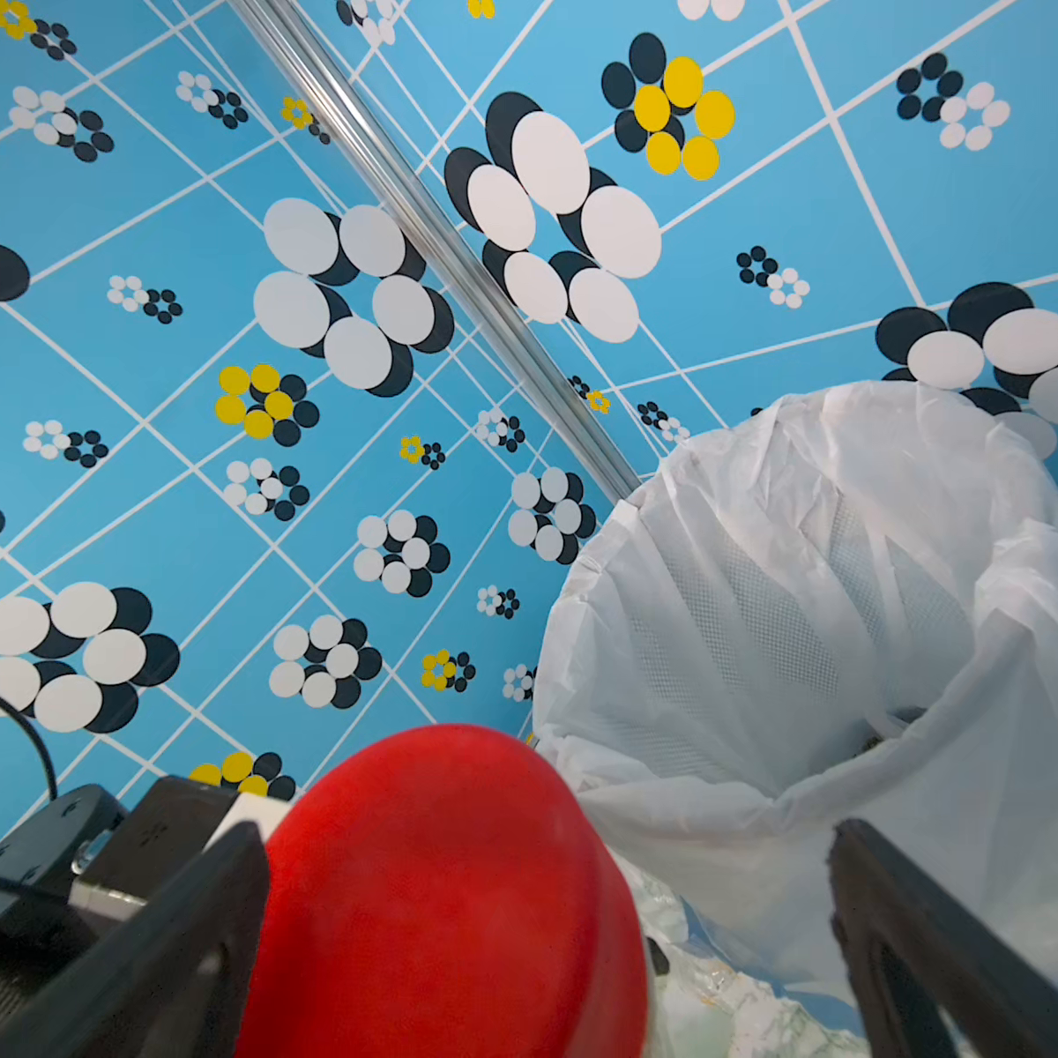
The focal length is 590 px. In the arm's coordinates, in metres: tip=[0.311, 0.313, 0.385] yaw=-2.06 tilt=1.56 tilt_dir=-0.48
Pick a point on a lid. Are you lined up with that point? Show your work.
Lid: pixel (450, 899)
Where the gripper would land, going straight down: (536, 854)
Gap right in the image ≈ -0.011 m
Gap up in the image ≈ -0.006 m
Image right, in the arm's axes = (cos(yaw), sin(yaw)) = (cos(-2.06), sin(-2.06)) = (-0.470, -0.883)
Image up, in the arm's axes = (-sin(yaw), cos(yaw)) = (0.883, -0.470)
Move = gap right * image right + gap up * image up = -0.011 * (-0.470, -0.883) + (-0.006) * (0.883, -0.470) = (0.000, 0.013) m
Target = tip + move = (0.311, 0.313) + (0.000, 0.013) = (0.311, 0.326) m
Distance to move = sqrt(0.000^2 + 0.013^2) = 0.013 m
Lined up (within 0.02 m)? 0.013 < 0.02, so yes
